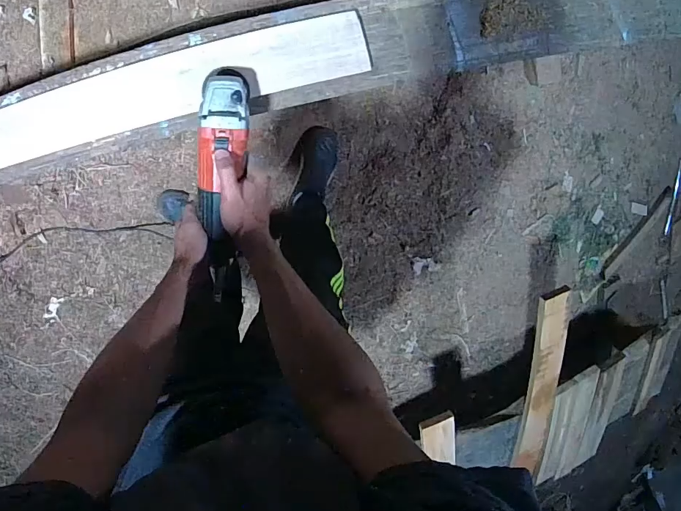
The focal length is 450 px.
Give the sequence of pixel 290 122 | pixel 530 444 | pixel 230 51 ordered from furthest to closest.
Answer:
pixel 530 444 > pixel 290 122 > pixel 230 51

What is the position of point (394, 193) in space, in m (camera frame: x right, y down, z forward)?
(0.158, -0.173, 1.296)

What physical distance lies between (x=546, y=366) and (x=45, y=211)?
1.469 metres

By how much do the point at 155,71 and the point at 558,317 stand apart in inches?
44.22

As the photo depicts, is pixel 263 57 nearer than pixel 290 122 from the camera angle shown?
Yes

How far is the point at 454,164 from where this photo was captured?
4.280 ft

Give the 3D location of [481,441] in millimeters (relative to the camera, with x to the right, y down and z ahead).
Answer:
(469, 572, 1285)

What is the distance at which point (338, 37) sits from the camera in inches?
23.54

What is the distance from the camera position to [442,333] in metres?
1.564

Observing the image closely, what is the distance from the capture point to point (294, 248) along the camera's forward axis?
116.6 centimetres

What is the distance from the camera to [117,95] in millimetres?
567

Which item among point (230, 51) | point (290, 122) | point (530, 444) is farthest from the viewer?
point (530, 444)

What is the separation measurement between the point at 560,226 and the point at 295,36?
130.5 cm

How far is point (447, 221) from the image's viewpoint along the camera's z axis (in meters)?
1.376

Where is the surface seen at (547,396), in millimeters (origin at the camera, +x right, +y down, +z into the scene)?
(656, 434, 1240)

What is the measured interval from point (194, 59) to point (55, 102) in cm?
22.9

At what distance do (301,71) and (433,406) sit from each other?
4.915 ft

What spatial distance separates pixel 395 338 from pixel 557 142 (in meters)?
0.852

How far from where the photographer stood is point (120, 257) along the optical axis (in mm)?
1185

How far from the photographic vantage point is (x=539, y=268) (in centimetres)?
155.0

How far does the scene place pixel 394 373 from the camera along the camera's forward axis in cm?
157.4

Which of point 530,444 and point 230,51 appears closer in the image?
point 230,51
